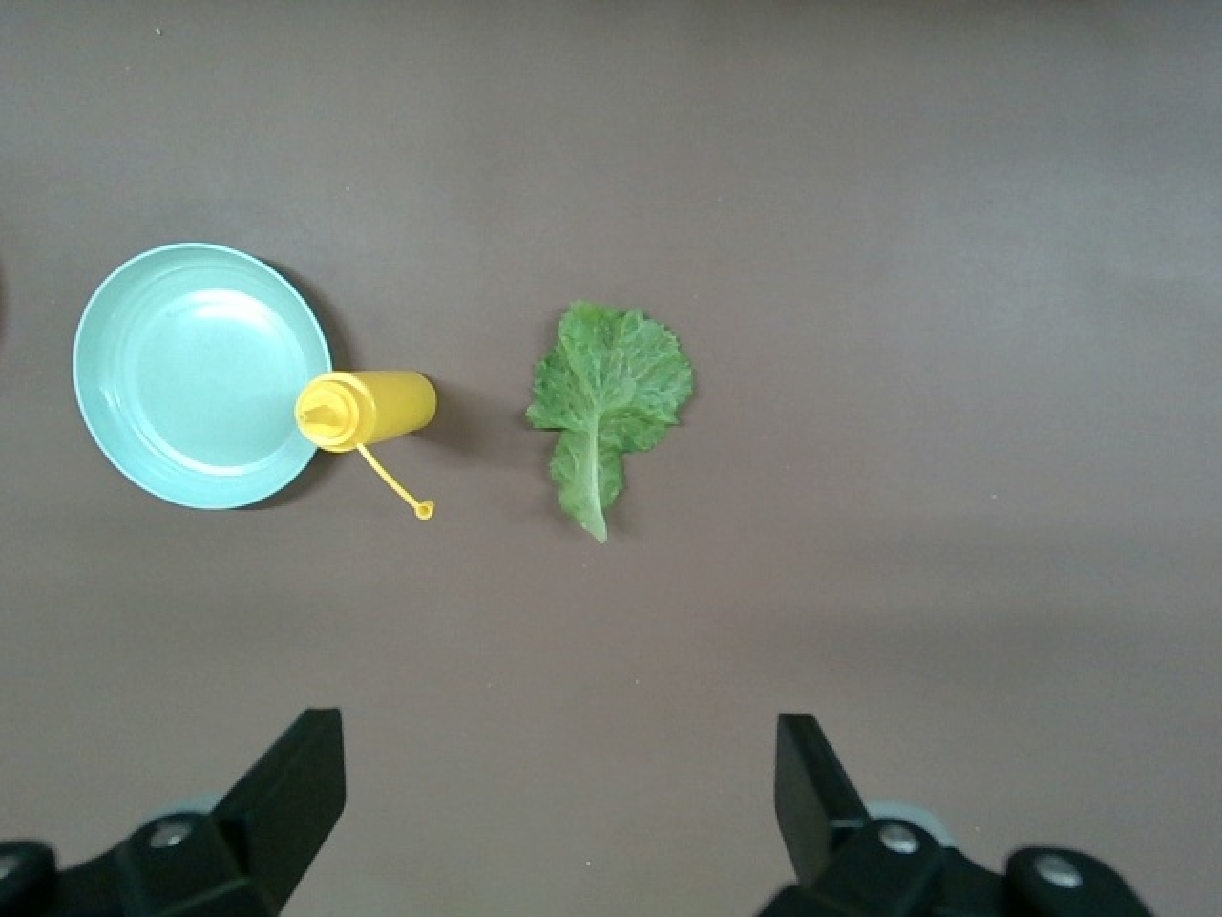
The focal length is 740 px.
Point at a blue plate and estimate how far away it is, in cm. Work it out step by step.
Position in the image: (197, 352)
Edge pixels: (175, 502), (222, 246)
Apparent size = √((222 − 175)² + (502 − 246)²) = 260 px
Physical size ≈ 19.8 cm
Distance from the camera = focal length × physical size / apparent size = 740 × 19.8 / 260 = 56.4 cm
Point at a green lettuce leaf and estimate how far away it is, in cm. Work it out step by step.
Position in the image: (613, 383)
Edge pixels: (554, 477), (650, 319)
Apparent size = √((650 − 554)² + (477 − 319)²) = 185 px
Physical size ≈ 13.9 cm
Distance from the camera = focal length × physical size / apparent size = 740 × 13.9 / 185 = 55.6 cm
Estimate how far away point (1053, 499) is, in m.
0.568
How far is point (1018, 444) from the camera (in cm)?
56.3
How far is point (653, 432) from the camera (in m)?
0.567
